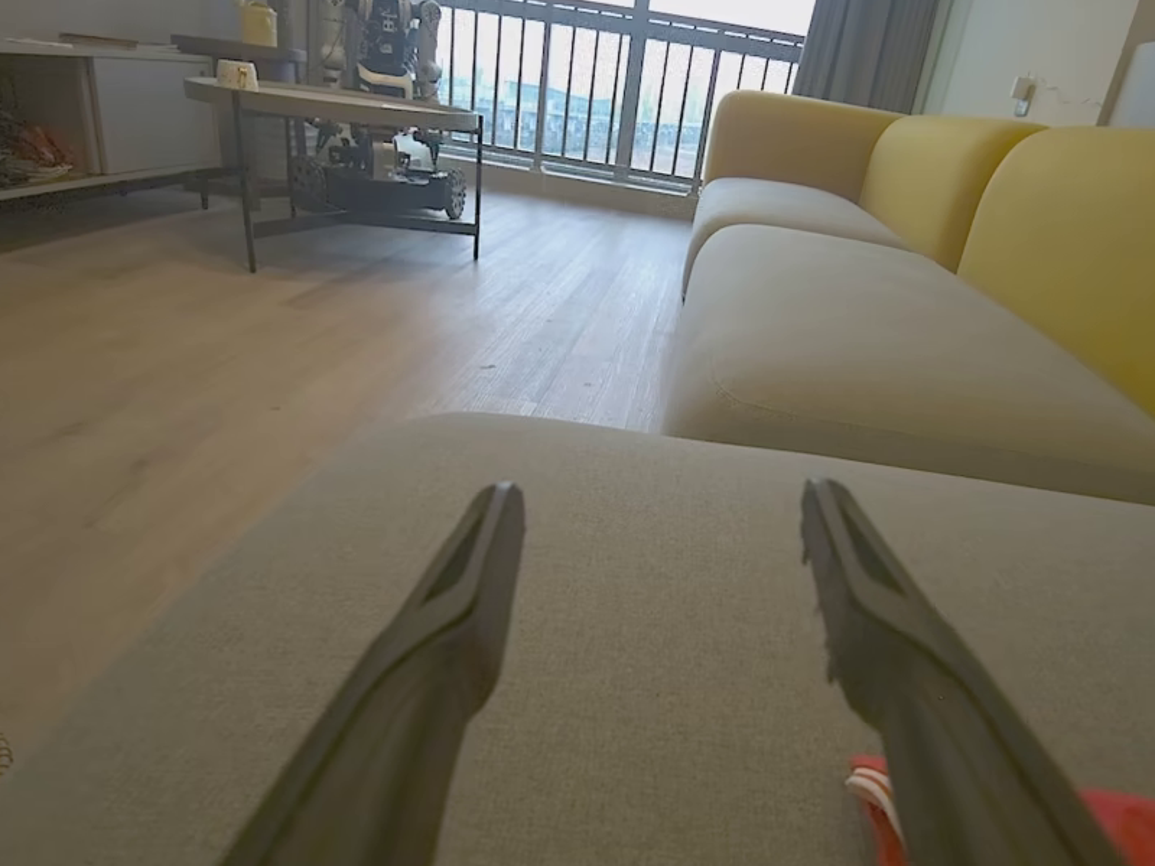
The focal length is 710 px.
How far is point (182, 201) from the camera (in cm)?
247.9
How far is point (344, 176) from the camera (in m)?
2.495
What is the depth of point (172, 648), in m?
0.297
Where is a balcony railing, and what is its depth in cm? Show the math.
Location: (595, 81)
Edge pixels: (592, 172), (619, 5)
Span in pixels = sqrt((619 - 592)^2 + (172 - 5)^2) = 169 px
True span ≈ 78.5 cm
Distance = focal length * true span / span in pixels = 710 * 78.5 / 169 = 329.8 cm
